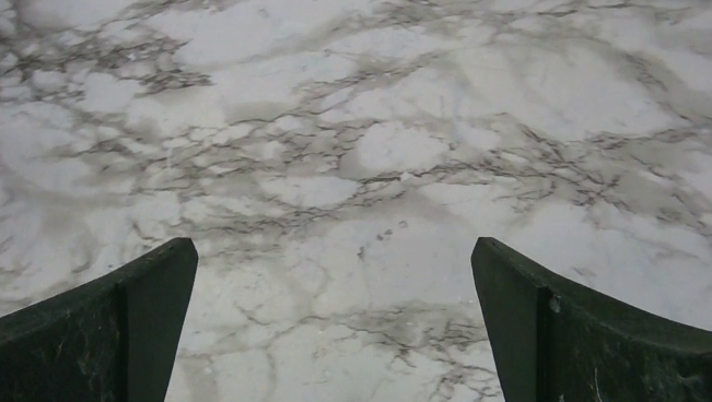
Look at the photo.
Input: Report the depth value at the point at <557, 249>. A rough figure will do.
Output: 320 mm from the camera.
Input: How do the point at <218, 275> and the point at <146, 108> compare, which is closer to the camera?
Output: Pretty sure it's the point at <218, 275>.
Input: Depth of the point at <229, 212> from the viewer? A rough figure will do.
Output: About 362 mm from the camera.
